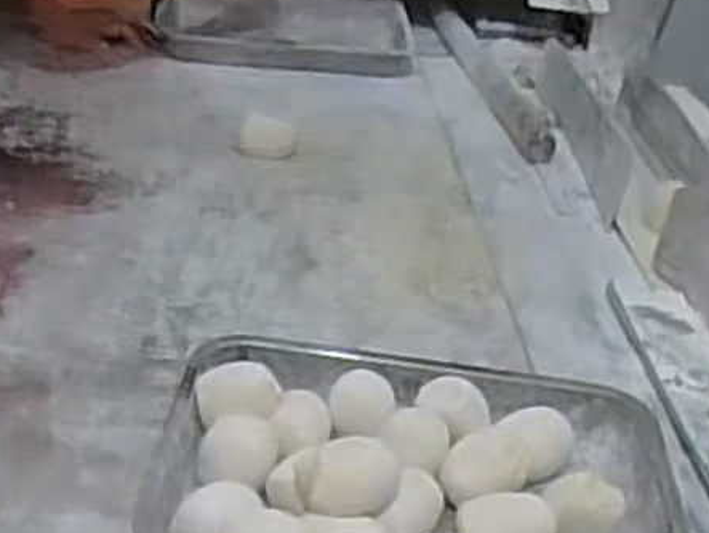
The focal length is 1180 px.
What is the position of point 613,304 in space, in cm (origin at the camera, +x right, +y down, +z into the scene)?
(24.7, 3.7, 114.0)

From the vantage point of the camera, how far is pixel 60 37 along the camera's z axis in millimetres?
1595

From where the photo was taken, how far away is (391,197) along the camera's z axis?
130.8cm

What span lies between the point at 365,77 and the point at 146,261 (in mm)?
606

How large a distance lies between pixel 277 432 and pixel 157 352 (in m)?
0.182

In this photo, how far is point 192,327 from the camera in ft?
3.341

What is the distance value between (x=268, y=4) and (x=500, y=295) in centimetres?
81.6

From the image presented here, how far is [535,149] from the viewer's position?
141.9cm

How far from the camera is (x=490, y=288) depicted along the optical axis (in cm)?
114.3

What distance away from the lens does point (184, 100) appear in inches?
57.88

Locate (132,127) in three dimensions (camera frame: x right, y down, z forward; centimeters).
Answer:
(-25.9, -16.2, 137.3)

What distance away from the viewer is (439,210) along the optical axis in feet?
4.231

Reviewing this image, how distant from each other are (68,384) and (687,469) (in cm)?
48.8

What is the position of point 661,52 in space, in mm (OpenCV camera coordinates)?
(591, -413, 2322)

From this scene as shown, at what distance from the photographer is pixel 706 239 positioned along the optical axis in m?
1.124

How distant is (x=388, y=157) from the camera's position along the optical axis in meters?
1.396

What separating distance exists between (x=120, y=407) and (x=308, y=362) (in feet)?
0.488

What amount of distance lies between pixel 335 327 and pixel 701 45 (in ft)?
4.998
